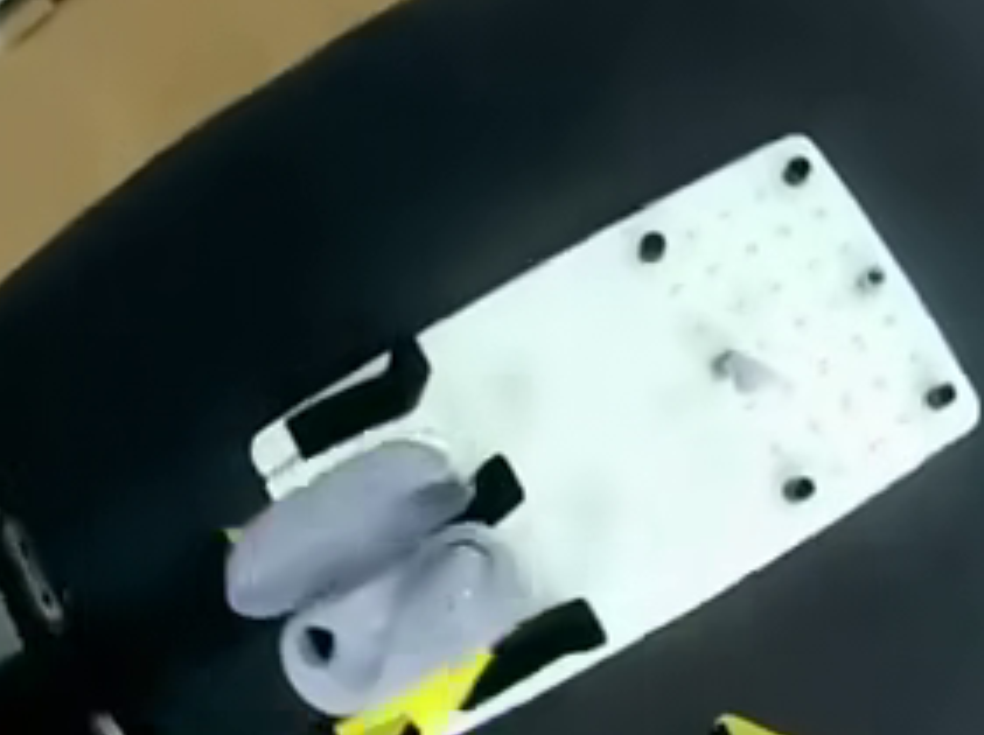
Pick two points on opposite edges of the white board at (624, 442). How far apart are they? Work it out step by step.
Physical size ≈ 16.1 cm
Endpoints: (524, 276), (717, 597)
Apparent size = √((717 - 524)² + (597 - 276)²) = 375 px
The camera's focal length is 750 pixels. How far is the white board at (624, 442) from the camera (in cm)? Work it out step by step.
Distance = focal length × physical size / apparent size = 750 × 16.1 / 375 = 32.2 cm
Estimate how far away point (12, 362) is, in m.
0.323
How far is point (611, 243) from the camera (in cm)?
31.9
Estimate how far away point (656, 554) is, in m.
0.307
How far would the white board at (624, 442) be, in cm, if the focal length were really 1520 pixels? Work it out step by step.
Distance = focal length × physical size / apparent size = 1520 × 16.1 / 375 = 65.3 cm
